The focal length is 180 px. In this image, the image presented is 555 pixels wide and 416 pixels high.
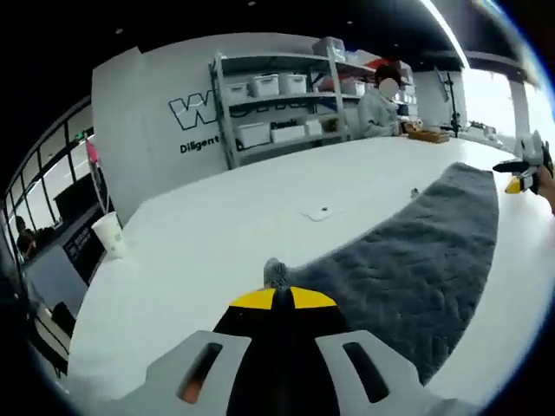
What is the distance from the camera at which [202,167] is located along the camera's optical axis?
2.243 meters

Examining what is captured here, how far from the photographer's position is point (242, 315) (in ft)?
0.256

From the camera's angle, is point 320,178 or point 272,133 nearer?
point 320,178

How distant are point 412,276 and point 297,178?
0.406 metres

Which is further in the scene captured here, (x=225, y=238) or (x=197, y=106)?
(x=197, y=106)

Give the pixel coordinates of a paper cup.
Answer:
(108, 234)

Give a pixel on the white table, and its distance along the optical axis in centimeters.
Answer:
[217, 225], 32.4 centimeters

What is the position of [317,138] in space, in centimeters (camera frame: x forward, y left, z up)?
(225.5, -48.7, 90.9)

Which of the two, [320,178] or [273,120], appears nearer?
[320,178]

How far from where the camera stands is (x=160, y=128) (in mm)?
1801

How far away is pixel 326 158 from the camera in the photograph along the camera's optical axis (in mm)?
683

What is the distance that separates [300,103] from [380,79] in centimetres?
164.9

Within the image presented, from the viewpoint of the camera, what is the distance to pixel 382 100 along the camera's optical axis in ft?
3.684

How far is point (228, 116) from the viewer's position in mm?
1607

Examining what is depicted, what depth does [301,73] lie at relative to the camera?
93.32 inches

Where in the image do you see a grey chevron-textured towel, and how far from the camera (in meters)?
(416, 251), 0.158 meters

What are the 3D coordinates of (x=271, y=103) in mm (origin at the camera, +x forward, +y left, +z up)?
(2357, 126, 1506)

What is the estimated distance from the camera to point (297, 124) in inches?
103.99

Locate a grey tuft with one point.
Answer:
[275, 273]

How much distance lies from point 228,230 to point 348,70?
3.369 m

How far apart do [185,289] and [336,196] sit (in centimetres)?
30.4
